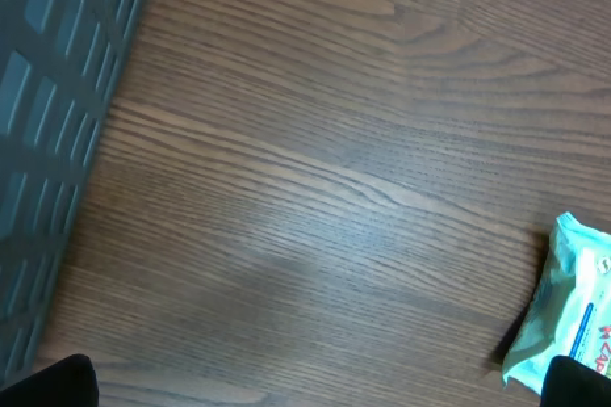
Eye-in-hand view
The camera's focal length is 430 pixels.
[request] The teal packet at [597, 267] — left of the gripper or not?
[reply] nope
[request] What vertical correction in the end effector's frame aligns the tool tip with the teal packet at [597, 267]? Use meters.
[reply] down 0.074
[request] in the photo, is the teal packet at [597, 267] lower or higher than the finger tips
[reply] higher
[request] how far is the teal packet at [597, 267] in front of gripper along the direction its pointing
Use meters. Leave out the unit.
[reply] 0.172
